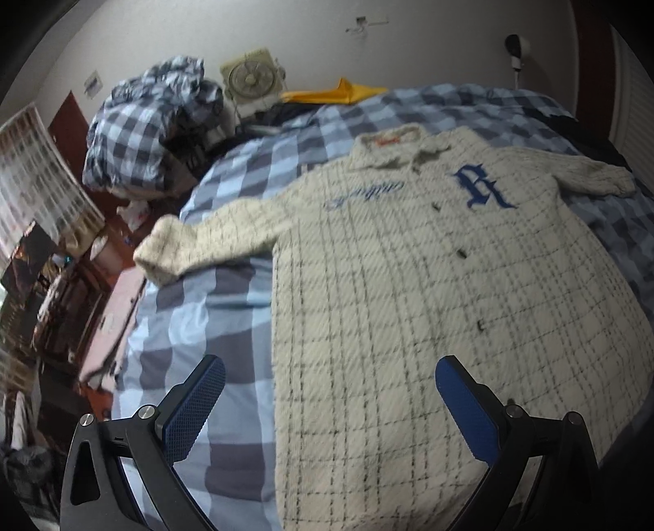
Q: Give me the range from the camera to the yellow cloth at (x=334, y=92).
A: Around 731 mm
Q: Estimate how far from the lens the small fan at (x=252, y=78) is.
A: Around 1275 mm
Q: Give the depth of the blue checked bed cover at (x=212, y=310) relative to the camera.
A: Around 356 mm
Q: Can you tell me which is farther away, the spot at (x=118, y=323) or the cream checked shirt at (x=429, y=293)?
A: The spot at (x=118, y=323)
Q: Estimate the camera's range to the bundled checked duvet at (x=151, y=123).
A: Around 831 mm
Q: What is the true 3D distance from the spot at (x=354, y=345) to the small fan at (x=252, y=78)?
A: Around 1906 mm
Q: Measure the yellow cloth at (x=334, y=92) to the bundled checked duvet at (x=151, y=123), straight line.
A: Around 930 mm
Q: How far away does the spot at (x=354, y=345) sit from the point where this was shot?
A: Around 272 mm
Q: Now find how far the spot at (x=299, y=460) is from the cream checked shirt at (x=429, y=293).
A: Around 234 mm
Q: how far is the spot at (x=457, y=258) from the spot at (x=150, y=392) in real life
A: Around 497 mm
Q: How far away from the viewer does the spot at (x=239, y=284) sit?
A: Around 369 mm
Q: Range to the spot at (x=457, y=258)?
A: Around 297 mm
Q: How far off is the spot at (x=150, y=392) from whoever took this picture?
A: Around 295 mm
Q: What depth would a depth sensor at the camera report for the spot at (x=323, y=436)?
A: Around 222 mm
